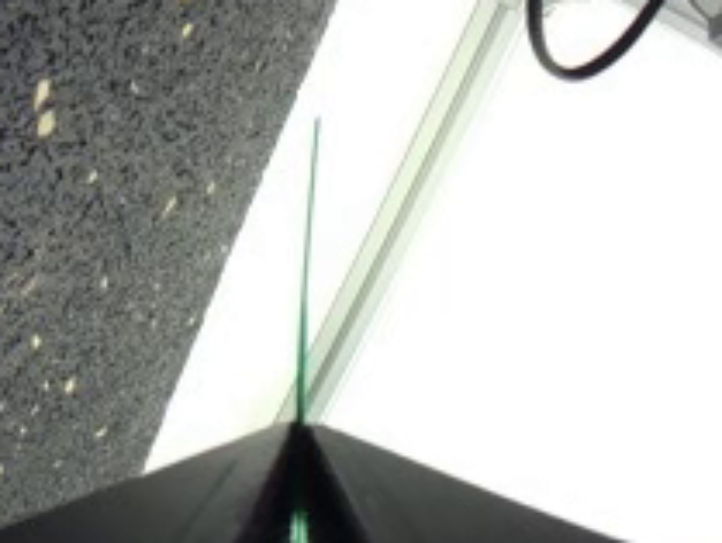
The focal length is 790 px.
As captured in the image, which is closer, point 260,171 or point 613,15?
point 260,171

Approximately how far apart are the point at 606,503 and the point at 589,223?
10.83 inches

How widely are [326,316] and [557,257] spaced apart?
0.684ft

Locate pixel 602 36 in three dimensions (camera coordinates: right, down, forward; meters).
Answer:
(0.199, -0.189, 0.599)

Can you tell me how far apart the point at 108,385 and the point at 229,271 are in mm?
117

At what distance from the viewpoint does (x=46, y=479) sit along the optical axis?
25.1 cm

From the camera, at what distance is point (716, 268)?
2.045 feet

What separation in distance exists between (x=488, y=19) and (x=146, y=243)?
1.442 feet

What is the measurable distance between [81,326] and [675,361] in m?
0.57

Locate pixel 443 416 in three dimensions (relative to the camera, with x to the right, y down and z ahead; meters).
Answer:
(0.079, 0.138, 0.737)

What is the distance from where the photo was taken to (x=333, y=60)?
342 millimetres

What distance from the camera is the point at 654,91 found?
60.0 centimetres

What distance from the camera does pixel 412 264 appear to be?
2.313 ft

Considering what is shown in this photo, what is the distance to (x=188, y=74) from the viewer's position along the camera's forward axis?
0.649 ft

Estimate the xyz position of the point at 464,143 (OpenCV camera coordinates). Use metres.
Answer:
(0.088, -0.107, 0.654)

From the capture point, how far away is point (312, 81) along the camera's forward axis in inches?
12.87

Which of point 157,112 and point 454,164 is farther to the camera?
point 454,164

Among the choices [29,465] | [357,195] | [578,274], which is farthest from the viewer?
[578,274]

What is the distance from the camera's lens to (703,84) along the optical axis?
23.09 inches

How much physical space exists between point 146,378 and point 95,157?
0.458 ft

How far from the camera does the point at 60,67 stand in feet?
0.48

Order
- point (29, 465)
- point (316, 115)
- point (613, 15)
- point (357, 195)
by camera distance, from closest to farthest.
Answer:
1. point (29, 465)
2. point (316, 115)
3. point (357, 195)
4. point (613, 15)

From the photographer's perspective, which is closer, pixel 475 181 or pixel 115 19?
pixel 115 19
